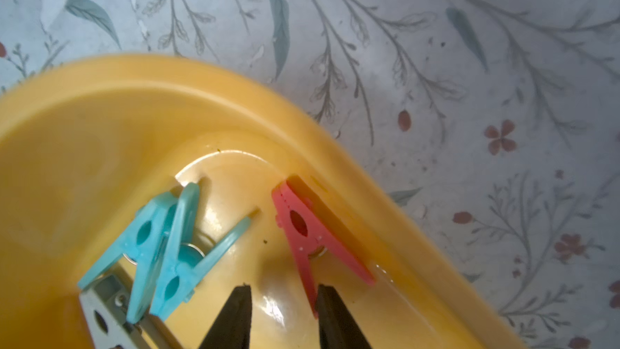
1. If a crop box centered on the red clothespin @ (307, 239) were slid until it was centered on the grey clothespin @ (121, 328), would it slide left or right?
left
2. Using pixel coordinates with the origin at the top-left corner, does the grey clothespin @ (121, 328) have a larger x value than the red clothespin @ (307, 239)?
no
